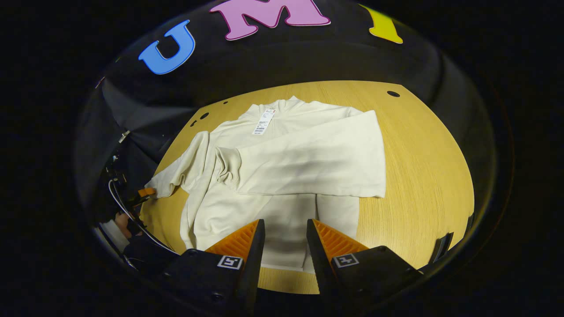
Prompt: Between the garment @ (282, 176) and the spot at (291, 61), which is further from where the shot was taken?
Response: It's the spot at (291, 61).

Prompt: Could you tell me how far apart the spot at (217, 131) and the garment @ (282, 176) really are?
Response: 32 cm or so.

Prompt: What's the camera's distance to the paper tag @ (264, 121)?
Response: Close to 40 cm.

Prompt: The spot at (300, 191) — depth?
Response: About 22 cm.

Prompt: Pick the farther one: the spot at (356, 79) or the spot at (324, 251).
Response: The spot at (356, 79), by depth.

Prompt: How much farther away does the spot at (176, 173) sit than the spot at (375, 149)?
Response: It's 9 cm farther away.

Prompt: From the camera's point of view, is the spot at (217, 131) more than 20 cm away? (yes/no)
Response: Yes

